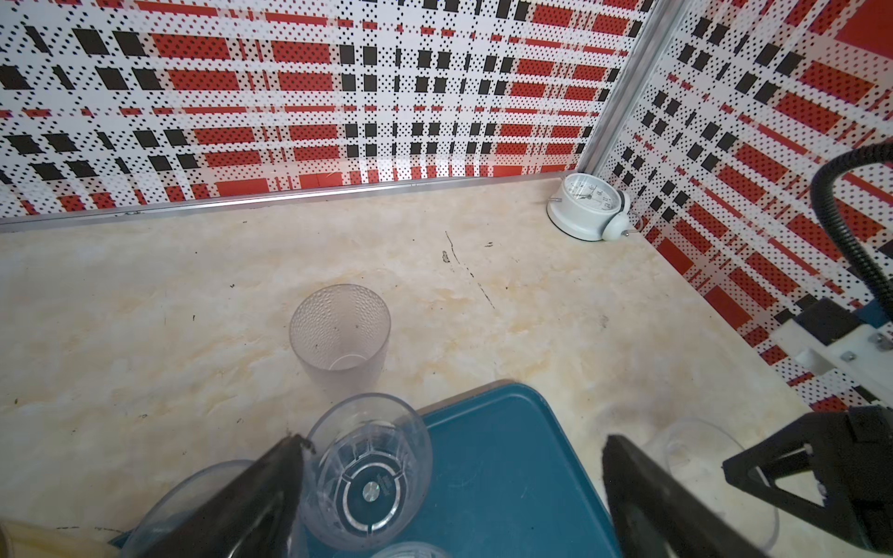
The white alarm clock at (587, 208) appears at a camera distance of 19.9 inches.
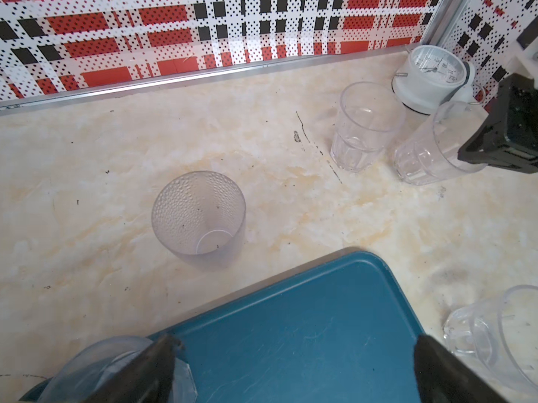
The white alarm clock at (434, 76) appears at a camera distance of 17.2 inches.
